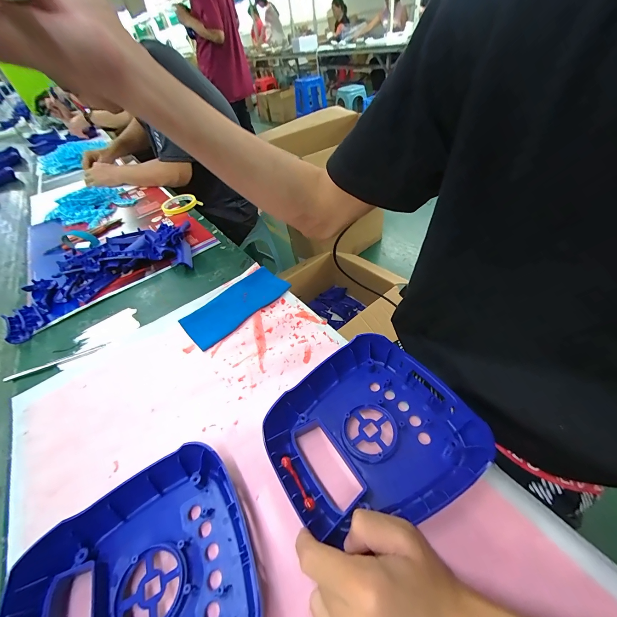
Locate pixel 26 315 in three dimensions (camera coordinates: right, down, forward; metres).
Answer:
(-0.509, 0.012, 0.507)

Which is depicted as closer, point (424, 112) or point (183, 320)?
point (424, 112)

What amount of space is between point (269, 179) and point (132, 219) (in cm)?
65.6

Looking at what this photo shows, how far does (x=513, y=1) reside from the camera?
156 mm

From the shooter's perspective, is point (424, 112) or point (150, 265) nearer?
point (424, 112)

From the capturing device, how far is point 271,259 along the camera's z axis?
1.726 metres

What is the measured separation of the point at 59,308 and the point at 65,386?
22.0cm

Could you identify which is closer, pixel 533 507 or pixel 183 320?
pixel 533 507

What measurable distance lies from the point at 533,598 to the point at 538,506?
65 millimetres

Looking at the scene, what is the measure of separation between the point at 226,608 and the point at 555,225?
389 millimetres

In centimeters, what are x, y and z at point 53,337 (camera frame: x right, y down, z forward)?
(-44.0, 5.0, 48.4)

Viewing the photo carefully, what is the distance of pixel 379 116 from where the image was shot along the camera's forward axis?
242 mm

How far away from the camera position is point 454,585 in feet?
0.589

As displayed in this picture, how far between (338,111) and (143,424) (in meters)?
1.676

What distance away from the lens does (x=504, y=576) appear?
0.203 meters

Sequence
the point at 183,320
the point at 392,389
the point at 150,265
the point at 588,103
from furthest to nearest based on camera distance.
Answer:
the point at 150,265 → the point at 183,320 → the point at 392,389 → the point at 588,103

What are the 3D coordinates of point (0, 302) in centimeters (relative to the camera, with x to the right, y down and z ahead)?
(-71.2, -1.3, 64.9)

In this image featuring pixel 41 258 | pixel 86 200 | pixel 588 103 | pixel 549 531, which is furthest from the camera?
pixel 86 200

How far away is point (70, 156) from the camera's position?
4.103 ft

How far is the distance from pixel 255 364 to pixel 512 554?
0.297 metres

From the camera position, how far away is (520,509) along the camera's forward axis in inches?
9.27

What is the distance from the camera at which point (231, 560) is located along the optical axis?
232 mm

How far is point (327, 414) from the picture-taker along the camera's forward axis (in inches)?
12.27
